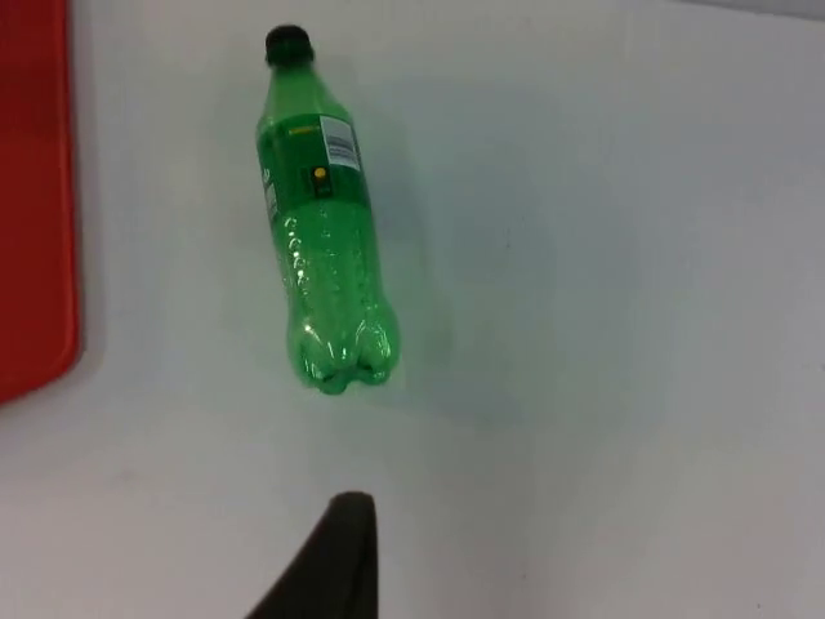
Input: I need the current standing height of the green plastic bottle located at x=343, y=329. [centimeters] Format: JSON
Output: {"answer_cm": 5.8}
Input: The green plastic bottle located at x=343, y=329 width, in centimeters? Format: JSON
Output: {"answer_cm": 5.8}
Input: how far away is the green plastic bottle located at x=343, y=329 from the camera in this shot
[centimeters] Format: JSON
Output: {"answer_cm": 41.7}
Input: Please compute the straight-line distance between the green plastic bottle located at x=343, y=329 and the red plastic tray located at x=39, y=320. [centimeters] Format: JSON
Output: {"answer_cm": 19.2}
